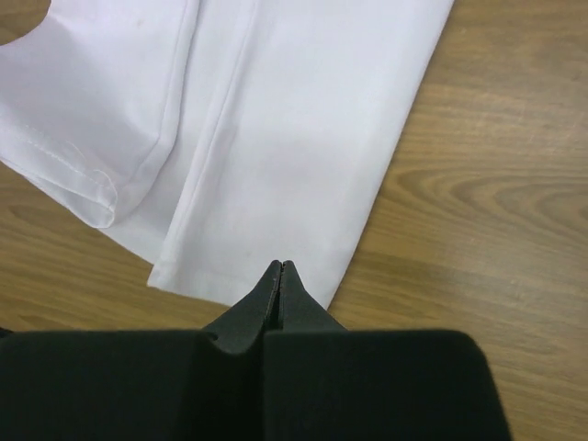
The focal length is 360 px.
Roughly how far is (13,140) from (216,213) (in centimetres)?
10.8

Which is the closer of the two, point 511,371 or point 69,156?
point 69,156

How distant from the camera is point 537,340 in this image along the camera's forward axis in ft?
0.633

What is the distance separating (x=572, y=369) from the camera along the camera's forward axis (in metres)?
0.191

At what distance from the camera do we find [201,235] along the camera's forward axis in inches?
9.20

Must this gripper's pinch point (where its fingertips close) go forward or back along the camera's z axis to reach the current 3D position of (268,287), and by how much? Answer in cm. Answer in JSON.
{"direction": "back", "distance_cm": 3.6}

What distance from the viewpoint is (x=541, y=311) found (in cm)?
19.0

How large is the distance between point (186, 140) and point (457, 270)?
0.591ft

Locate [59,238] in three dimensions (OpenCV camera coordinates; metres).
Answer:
(-0.182, 0.012, 0.274)

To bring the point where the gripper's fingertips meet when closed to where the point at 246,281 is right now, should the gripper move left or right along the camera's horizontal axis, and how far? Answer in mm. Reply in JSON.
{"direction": "left", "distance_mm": 26}

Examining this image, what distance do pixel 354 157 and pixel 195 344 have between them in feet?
0.579

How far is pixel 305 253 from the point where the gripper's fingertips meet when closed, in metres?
0.071

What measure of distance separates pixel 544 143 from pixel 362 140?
89 millimetres

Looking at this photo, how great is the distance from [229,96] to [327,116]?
0.061 m

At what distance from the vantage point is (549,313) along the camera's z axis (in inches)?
7.44

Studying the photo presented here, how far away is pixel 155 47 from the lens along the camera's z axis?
222mm

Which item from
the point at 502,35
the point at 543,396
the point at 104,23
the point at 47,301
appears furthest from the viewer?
the point at 47,301

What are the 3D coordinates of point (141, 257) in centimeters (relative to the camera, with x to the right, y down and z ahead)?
(-11.0, 2.5, 25.6)

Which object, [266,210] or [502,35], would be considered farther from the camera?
[266,210]

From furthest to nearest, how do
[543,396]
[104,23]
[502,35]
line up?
[104,23], [543,396], [502,35]

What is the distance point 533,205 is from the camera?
0.596ft

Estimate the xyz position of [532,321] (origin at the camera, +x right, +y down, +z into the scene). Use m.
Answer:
(0.127, 0.053, 0.192)

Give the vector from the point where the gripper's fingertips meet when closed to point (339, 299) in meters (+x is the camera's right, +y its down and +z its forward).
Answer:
(0.032, 0.027, 0.071)

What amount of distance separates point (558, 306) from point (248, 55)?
0.715 ft

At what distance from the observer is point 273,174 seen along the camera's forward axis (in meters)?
0.217

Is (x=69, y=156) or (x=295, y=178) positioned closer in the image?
(x=69, y=156)

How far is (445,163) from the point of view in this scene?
7.47 inches
